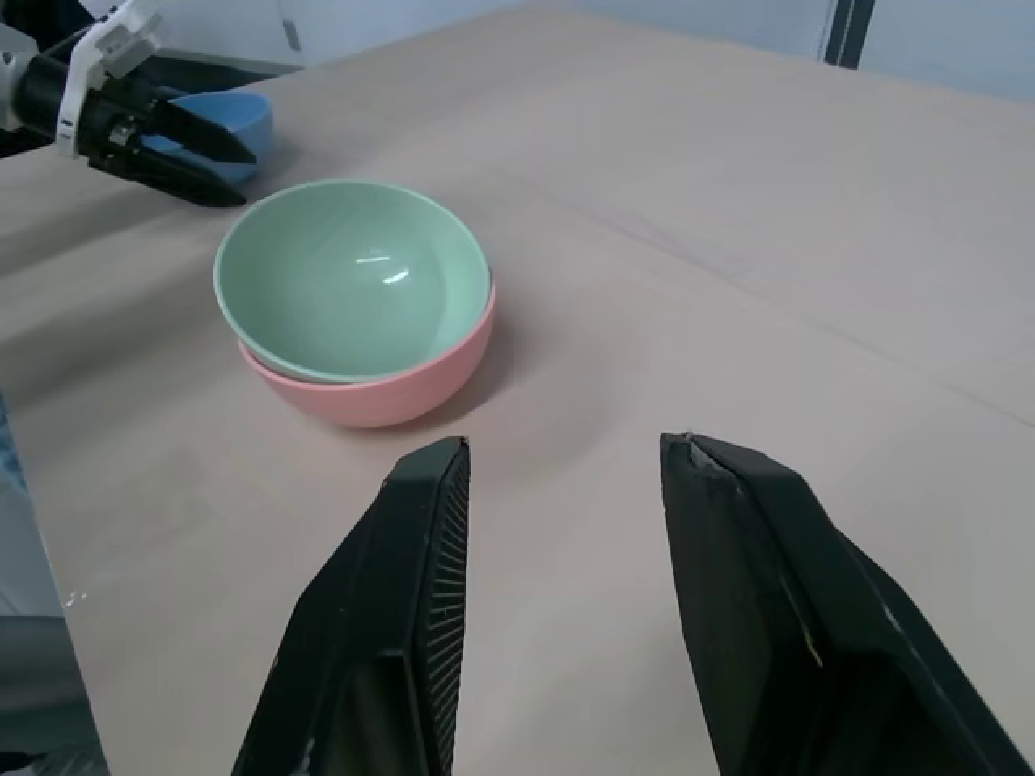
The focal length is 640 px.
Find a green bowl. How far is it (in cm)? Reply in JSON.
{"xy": [350, 282], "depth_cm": 35.0}
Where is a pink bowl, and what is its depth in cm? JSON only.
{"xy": [405, 396], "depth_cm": 28.8}
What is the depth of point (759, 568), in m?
0.063
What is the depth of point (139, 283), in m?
0.450
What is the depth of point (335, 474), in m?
0.314
